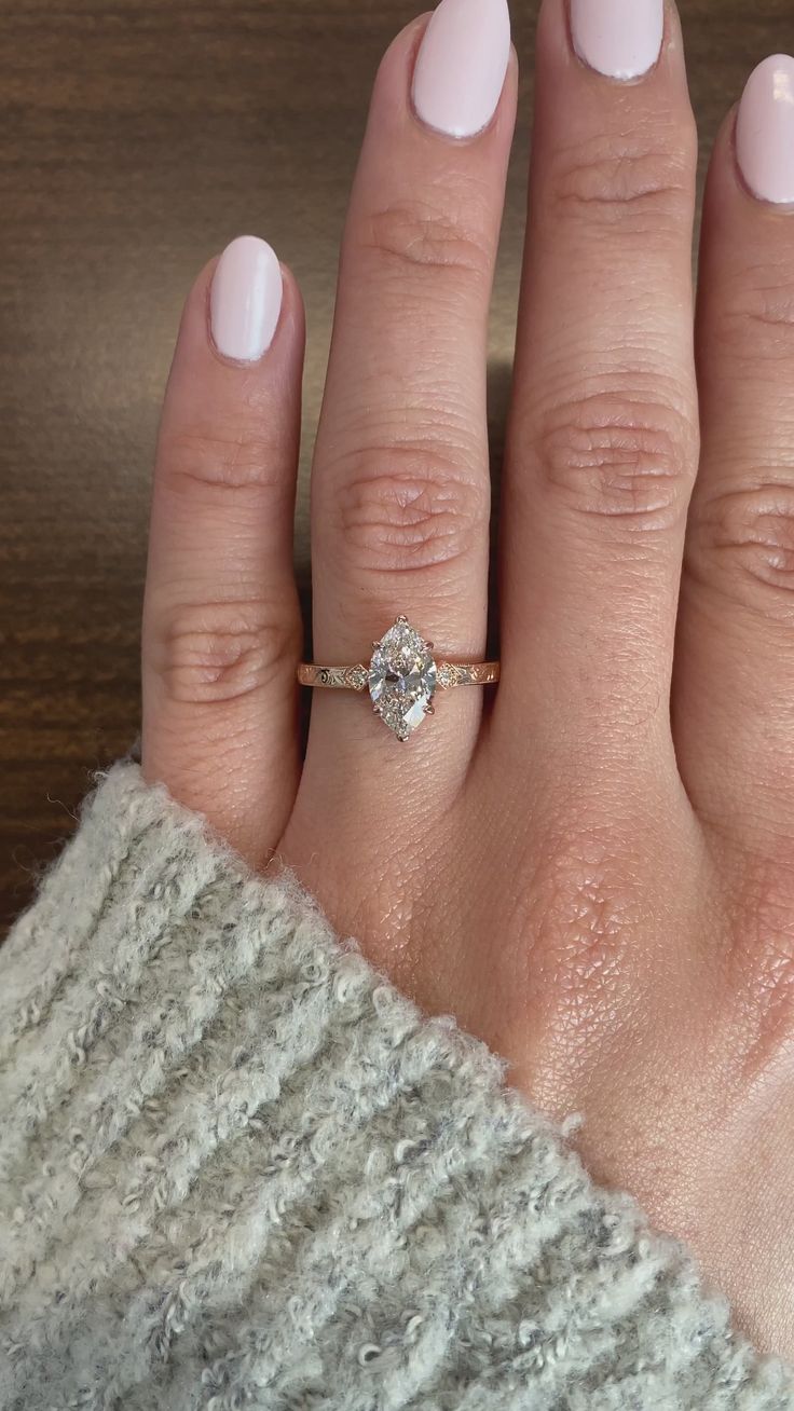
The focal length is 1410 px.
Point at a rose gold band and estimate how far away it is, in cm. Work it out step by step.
Position in the image: (363, 673)
Edge pixels: (298, 676), (498, 673)
Size in pixels = sqrt((498 - 298)^2 + (676 - 673)^2) = 200 px
Actual size: about 1.9 cm
Distance = focal length * actual size / size in pixels = 1410 * 1.9 / 200 = 13.4 cm
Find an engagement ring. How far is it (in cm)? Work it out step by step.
Position in the image: (400, 677)
Edge pixels: (298, 679), (498, 676)
Size in pixels = sqrt((498 - 298)^2 + (679 - 676)^2) = 200 px
Actual size: about 1.9 cm
Distance = focal length * actual size / size in pixels = 1410 * 1.9 / 200 = 13.4 cm
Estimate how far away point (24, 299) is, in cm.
16.0
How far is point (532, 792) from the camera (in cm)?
13.3
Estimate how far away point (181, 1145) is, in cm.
12.4
